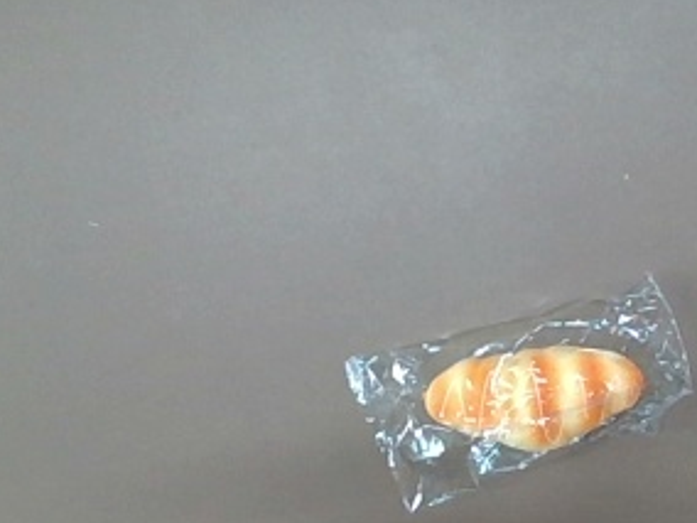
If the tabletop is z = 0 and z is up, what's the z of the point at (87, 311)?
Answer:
Its height is 0.0 centimetres.
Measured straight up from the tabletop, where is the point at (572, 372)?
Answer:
It's 3.4 centimetres up.
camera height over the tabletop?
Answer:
The camera is at 58.9 centimetres.
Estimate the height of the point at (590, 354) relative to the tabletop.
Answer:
It's 2.2 centimetres up.
